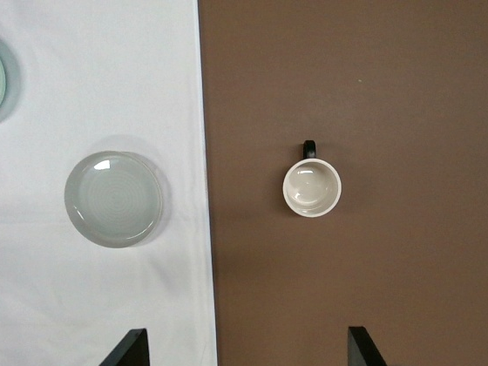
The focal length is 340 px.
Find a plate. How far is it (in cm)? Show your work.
Location: (112, 189)
Opposite edges: (64, 199), (161, 199)
Size in pixels = 161 - 64 = 97 px
True size ~ 18.0 cm
Depth = focal length * true size / size in pixels = 340 * 18.0 / 97 = 63.1 cm
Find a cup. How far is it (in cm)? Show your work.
Location: (312, 187)
Opposite edges: (297, 213), (326, 162)
Size in pixels = sqrt((326 - 297)**2 + (213 - 162)**2) = 59 px
True size ~ 10.7 cm
Depth = focal length * true size / size in pixels = 340 * 10.7 / 59 = 61.7 cm
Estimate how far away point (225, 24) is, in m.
0.593
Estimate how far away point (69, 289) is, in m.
0.674
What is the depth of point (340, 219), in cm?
64.1
